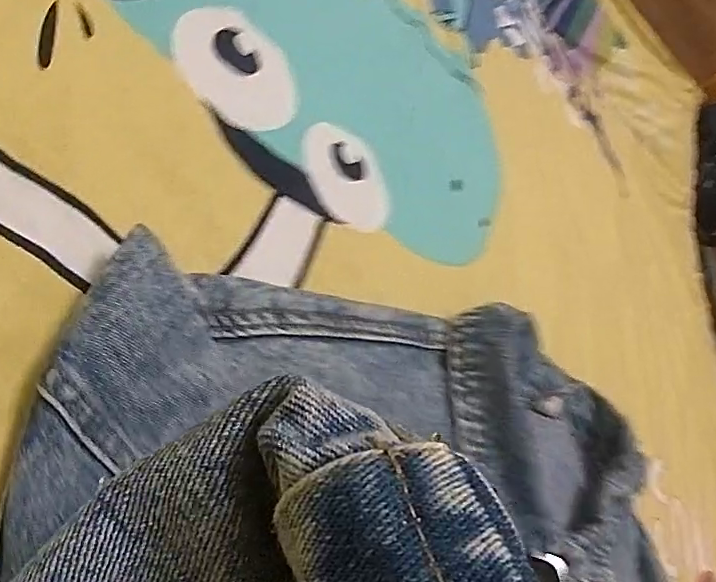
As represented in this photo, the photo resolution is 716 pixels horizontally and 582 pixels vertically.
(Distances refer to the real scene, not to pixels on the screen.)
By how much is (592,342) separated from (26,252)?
0.457 meters

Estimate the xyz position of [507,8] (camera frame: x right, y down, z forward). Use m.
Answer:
(0.214, -0.431, 0.844)

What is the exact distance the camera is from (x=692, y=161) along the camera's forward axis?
1.273 m

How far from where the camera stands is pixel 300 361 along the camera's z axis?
263 mm

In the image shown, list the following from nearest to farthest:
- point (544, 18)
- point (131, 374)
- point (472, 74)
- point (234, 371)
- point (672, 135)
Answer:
point (131, 374) < point (234, 371) < point (472, 74) < point (544, 18) < point (672, 135)

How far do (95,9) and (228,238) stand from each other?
0.466 feet

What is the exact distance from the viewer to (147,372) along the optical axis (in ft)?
0.678

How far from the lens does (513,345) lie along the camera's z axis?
336 mm

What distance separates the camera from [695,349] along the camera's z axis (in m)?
0.801

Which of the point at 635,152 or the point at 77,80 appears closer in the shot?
the point at 77,80

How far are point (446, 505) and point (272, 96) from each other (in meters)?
0.301

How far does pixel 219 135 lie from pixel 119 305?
0.123m

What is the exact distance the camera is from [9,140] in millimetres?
212

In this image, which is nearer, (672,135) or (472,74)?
(472,74)

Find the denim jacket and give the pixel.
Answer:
[260, 433]

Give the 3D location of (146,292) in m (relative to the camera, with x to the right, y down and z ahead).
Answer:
(-0.076, 0.000, 0.214)

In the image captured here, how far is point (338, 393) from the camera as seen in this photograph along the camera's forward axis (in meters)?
0.269

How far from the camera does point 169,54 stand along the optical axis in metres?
0.294
